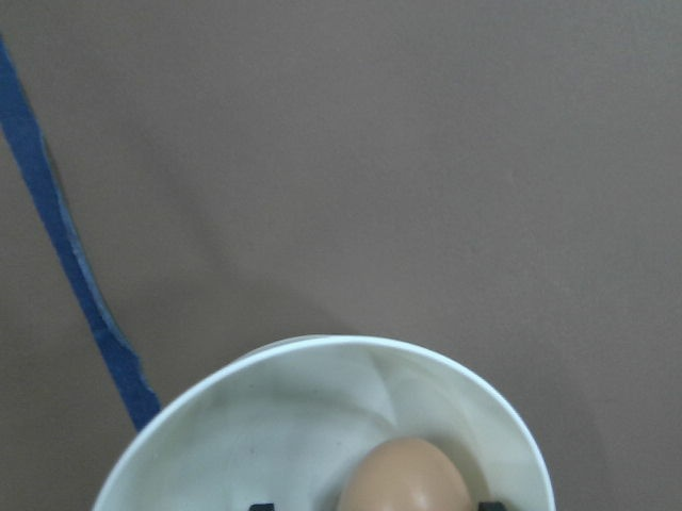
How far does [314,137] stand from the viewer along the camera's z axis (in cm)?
16.1

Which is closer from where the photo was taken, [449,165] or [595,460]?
[449,165]

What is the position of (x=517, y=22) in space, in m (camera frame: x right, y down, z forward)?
(0.060, -0.080, 0.168)

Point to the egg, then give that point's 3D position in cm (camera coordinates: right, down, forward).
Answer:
(404, 480), at (1.9, 6.8, 15.3)

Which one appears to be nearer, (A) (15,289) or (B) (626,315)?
(A) (15,289)

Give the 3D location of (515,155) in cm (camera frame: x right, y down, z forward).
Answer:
(6.1, -3.6, 17.4)

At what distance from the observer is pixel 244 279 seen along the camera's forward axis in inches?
6.36

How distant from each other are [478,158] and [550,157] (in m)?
0.027

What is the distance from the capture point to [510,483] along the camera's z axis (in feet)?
0.556

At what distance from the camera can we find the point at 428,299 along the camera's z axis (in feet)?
0.569

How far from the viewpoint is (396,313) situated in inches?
6.77

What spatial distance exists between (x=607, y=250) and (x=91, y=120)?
181 mm

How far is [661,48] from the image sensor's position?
0.178 m

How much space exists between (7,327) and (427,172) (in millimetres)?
141

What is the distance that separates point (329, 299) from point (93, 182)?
0.270ft

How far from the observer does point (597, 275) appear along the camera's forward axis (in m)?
0.184

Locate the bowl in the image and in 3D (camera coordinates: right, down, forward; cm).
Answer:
[277, 425], at (-2.1, 5.6, 16.5)

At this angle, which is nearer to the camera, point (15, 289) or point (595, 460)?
point (15, 289)

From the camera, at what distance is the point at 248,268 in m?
0.162
